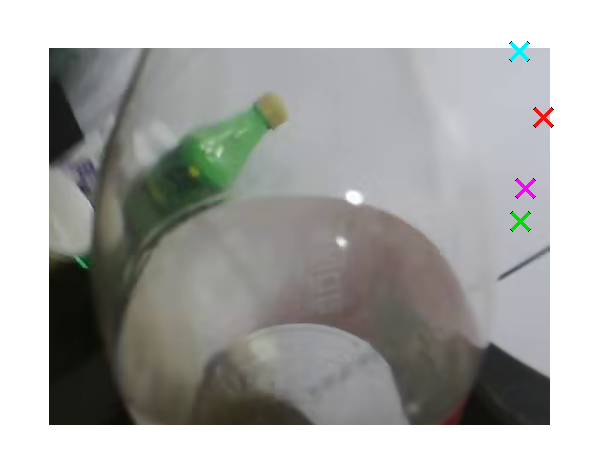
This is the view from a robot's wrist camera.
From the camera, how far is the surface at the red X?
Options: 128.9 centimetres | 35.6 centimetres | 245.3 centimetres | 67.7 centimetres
35.6 centimetres
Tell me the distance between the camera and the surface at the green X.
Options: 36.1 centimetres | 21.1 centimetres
36.1 centimetres
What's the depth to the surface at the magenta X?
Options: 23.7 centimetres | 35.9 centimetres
35.9 centimetres
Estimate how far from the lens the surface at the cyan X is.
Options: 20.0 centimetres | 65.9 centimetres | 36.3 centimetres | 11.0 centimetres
36.3 centimetres
